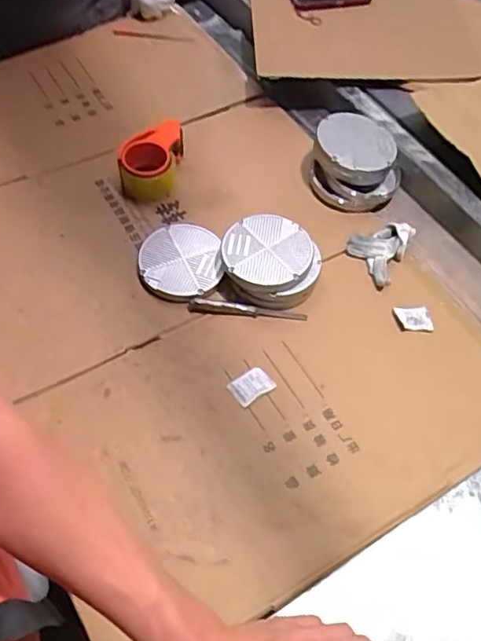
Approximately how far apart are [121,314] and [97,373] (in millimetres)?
96

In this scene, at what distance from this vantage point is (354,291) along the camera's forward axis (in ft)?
2.863

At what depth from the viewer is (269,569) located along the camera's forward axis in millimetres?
635

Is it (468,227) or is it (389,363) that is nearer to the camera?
(389,363)

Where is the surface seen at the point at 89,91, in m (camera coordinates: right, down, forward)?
(-0.273, -0.412, 1.068)

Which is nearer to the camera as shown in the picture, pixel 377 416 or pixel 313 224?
pixel 377 416

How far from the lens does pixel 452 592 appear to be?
24.10 inches

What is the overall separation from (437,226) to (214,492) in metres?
0.577

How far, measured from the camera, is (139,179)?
0.903 m

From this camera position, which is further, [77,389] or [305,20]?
[305,20]

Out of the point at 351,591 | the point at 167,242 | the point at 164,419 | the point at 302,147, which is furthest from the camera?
the point at 302,147

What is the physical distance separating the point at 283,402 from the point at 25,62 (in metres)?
0.819

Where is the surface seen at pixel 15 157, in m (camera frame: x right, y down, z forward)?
(-0.387, -0.278, 1.004)

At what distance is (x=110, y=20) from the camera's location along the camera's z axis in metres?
1.175

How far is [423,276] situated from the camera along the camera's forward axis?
902mm

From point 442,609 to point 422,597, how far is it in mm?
25

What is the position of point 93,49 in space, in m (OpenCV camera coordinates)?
(-0.276, -0.507, 1.117)

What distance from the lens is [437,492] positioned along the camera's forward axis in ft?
2.278

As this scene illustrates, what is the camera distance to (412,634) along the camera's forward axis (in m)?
0.593

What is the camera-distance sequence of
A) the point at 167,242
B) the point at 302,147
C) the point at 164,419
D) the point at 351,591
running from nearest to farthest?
1. the point at 351,591
2. the point at 164,419
3. the point at 167,242
4. the point at 302,147

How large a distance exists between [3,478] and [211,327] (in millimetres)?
476

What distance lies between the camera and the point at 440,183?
95.2 centimetres

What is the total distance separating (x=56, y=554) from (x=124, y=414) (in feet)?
1.231
